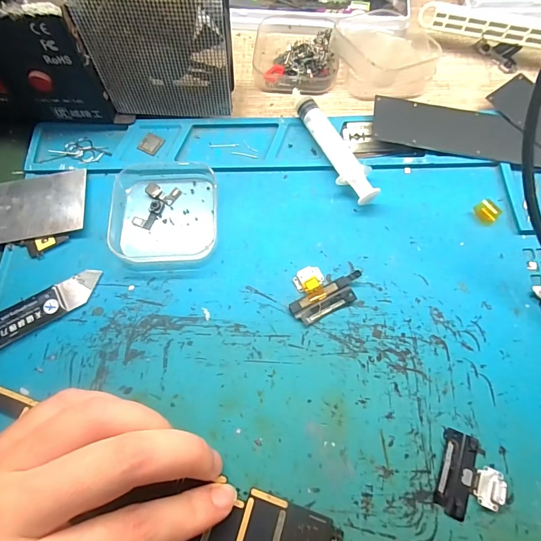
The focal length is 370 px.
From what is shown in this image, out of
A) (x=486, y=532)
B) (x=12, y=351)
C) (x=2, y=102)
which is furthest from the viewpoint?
(x=2, y=102)

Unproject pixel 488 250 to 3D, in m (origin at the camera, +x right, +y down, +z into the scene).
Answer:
(0.127, -0.013, 0.221)

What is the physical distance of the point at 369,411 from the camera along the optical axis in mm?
192

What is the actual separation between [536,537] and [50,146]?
342 mm

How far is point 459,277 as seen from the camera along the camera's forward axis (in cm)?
21.5

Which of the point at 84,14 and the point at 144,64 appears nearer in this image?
the point at 84,14

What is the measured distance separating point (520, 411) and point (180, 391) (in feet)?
0.562

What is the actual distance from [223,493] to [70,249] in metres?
0.159

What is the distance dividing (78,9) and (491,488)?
1.000ft

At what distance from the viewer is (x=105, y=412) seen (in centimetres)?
15.0

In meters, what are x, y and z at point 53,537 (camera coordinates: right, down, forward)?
(-0.075, 0.091, 0.129)

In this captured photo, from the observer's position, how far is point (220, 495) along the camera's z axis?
17.0cm

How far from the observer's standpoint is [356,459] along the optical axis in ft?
0.607

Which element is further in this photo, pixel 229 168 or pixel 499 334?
pixel 229 168

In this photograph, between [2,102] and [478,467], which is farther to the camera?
[2,102]

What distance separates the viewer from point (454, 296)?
21.2 cm

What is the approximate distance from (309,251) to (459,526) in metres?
0.148

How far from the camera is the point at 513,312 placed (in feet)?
0.686

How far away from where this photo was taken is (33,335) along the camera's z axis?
0.200 metres

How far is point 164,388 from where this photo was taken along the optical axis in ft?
0.638

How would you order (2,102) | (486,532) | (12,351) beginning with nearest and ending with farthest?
1. (486,532)
2. (12,351)
3. (2,102)

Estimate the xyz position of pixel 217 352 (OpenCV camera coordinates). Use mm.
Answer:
(-29, 44, 201)

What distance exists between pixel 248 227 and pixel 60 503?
6.08 inches
